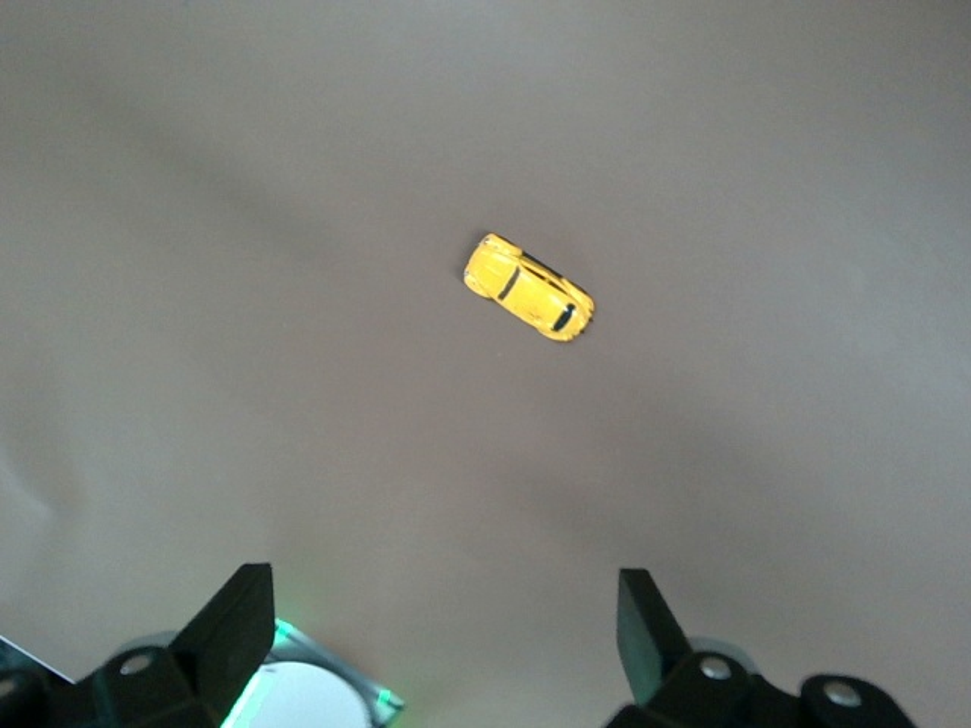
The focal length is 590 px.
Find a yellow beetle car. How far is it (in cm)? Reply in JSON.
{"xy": [507, 276], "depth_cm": 45.2}
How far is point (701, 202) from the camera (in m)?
0.444
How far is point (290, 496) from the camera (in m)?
0.579
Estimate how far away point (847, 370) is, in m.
0.465
